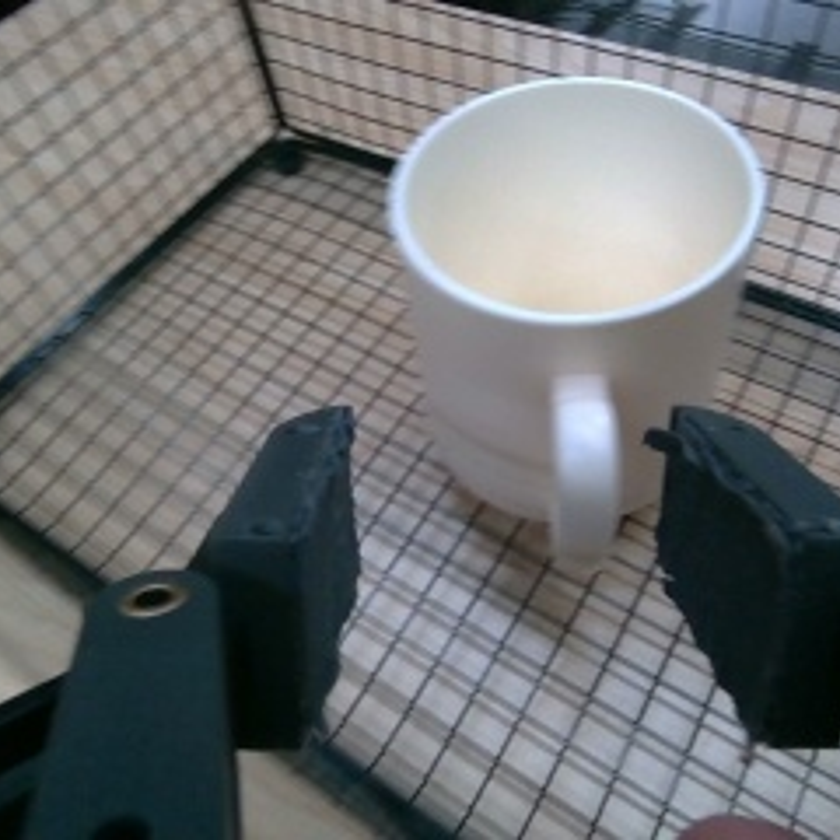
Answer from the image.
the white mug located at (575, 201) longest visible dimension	4.3 inches.
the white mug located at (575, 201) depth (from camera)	8.1 inches.
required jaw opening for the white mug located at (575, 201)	2.8 inches.
